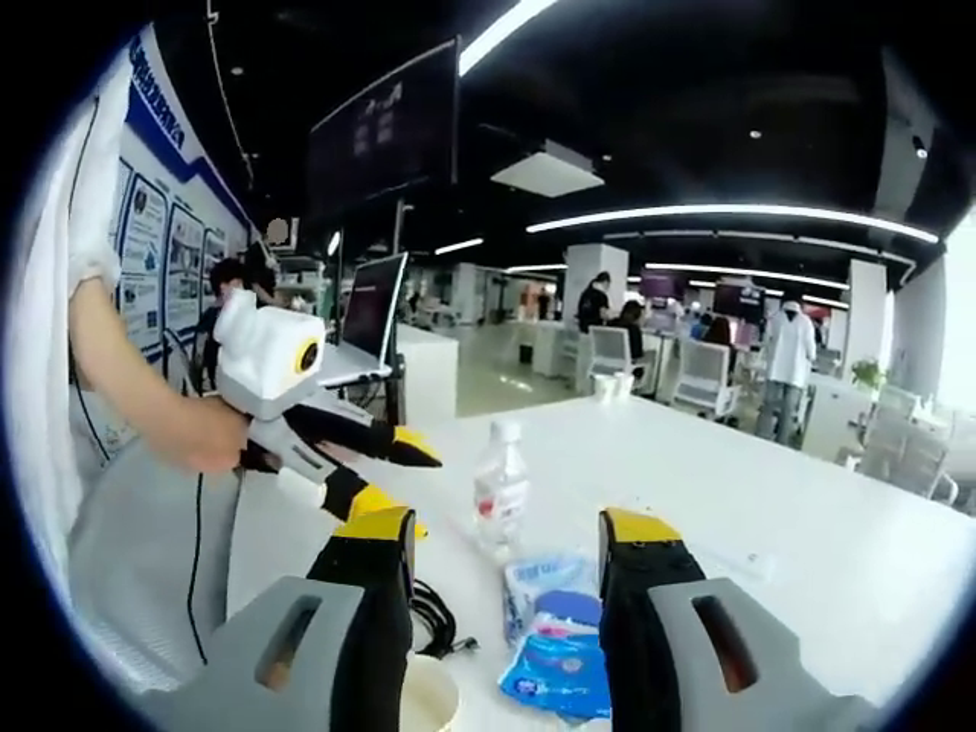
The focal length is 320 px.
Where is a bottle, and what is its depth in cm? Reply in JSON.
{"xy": [504, 476], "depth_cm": 32.8}
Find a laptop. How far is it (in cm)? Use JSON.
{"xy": [351, 362], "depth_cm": 67.3}
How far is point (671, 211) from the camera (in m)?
3.476
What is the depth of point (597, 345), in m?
3.009
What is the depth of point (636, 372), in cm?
293.9
